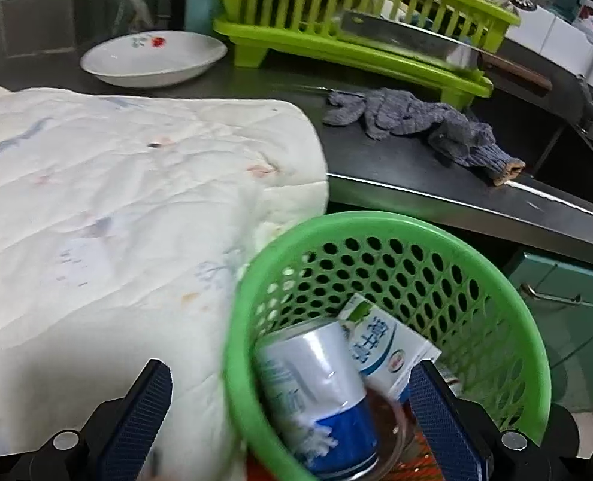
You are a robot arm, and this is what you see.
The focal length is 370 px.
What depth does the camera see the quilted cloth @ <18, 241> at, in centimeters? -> ~20.0 cm
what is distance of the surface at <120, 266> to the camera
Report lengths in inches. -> ~8.0 in
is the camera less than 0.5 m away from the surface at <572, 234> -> yes
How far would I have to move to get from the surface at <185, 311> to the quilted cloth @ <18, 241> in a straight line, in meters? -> ~0.134 m
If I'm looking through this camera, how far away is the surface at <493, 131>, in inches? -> ~29.5 in
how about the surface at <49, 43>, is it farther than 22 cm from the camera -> yes
